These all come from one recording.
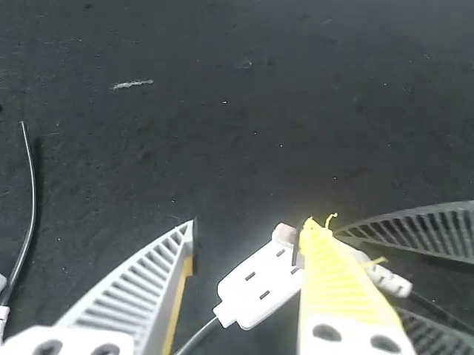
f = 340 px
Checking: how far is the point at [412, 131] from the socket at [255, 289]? approximately 19 cm
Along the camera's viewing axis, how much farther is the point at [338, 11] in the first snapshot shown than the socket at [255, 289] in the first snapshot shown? approximately 18 cm
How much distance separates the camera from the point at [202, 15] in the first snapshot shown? approximately 35 cm
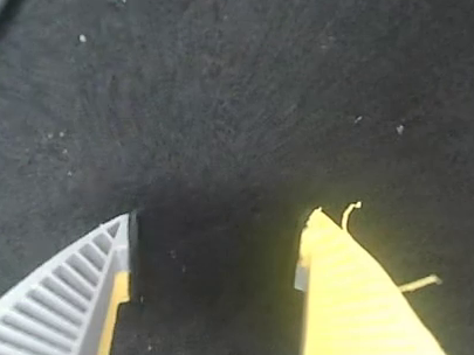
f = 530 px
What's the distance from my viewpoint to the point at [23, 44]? approximately 10 cm
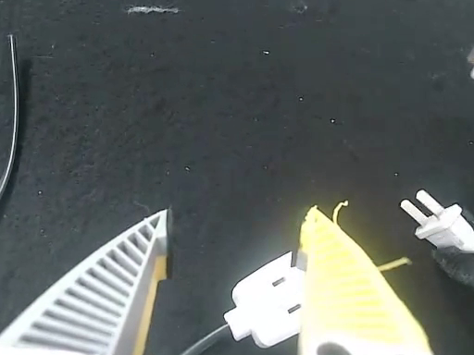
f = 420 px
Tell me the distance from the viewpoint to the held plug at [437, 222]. approximately 21 cm
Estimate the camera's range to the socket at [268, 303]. approximately 17 cm
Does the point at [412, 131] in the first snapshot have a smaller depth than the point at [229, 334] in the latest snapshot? no
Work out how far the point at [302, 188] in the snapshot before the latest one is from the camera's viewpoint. approximately 12 cm
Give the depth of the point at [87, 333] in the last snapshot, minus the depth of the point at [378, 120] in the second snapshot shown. -4 cm
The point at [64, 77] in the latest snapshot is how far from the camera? approximately 23 cm
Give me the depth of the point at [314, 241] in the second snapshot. approximately 11 cm
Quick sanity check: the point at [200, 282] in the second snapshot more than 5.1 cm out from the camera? yes
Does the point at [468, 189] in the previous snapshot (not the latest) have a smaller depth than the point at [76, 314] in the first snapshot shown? no
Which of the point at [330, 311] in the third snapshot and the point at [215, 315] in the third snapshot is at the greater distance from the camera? the point at [215, 315] in the third snapshot
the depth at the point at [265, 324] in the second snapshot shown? approximately 13 cm
